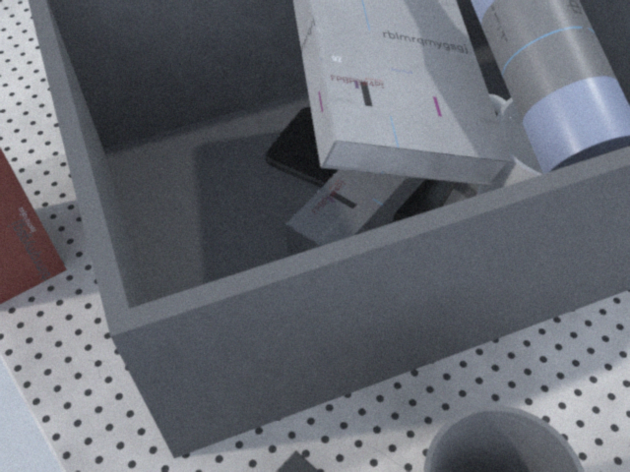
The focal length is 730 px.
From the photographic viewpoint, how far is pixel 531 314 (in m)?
0.51

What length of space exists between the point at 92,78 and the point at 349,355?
0.31 metres

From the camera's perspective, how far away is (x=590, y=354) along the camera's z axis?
51.6 centimetres

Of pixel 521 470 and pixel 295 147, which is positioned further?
pixel 295 147

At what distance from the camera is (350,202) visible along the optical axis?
1.795 feet

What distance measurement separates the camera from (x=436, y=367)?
20.17 inches

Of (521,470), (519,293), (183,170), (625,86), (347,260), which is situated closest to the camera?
(347,260)

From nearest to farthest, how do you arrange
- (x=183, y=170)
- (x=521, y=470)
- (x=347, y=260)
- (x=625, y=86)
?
(x=347, y=260) < (x=521, y=470) < (x=625, y=86) < (x=183, y=170)

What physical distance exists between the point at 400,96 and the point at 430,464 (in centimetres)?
23.4

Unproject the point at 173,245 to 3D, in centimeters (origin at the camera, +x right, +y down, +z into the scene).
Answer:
(-11.2, 0.7, 57.4)

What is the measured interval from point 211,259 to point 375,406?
172 millimetres

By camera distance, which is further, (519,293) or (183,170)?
(183,170)

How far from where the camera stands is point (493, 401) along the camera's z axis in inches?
19.55

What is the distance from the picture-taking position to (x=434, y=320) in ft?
1.51

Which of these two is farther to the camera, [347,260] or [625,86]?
[625,86]

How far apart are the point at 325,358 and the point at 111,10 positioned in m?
0.30

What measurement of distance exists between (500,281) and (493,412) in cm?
9.8

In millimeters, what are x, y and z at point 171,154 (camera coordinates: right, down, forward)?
(-124, -70, 631)

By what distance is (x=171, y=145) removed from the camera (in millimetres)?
638

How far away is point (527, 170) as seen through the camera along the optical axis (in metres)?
0.47

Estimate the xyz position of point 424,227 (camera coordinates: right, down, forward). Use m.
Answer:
(0.056, -0.004, 0.373)

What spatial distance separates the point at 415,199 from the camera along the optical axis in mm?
587

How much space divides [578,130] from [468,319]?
14.0 cm
